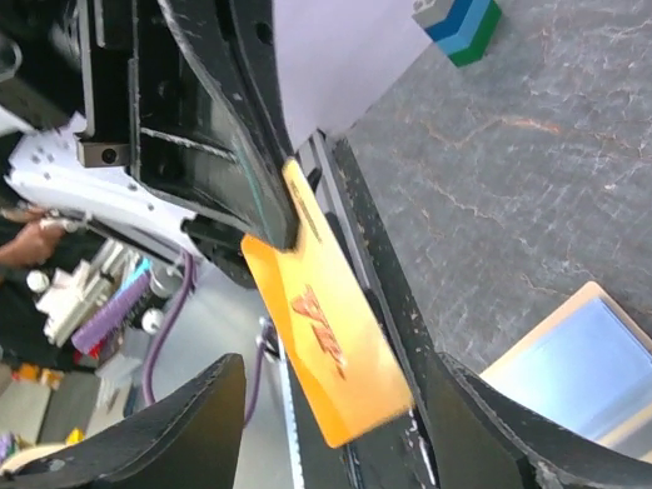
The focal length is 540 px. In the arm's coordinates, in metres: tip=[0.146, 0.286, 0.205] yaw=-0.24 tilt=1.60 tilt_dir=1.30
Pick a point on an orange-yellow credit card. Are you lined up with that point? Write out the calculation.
Orange-yellow credit card: pixel (337, 348)
Spot straight below the gripper: (391, 394)
Error right in the image: about -0.010 m
Error up in the image: about 0.016 m
Image right, in the arm's axes = (cos(yaw), sin(yaw)) = (cos(-0.24), sin(-0.24)) = (0.971, -0.238)
Image up, in the arm's axes = (-sin(yaw), cos(yaw)) = (0.238, 0.971)
Move = error right * image right + error up * image up = -0.010 * (0.971, -0.238) + 0.016 * (0.238, 0.971) = (-0.006, 0.018) m
Target = tip + move = (0.146, 0.286) + (-0.006, 0.018) = (0.140, 0.304) m
Distance to move = sqrt((-0.006)^2 + 0.018^2) = 0.019 m
Lined up (within 0.02 m)? 0.019 < 0.02, so yes
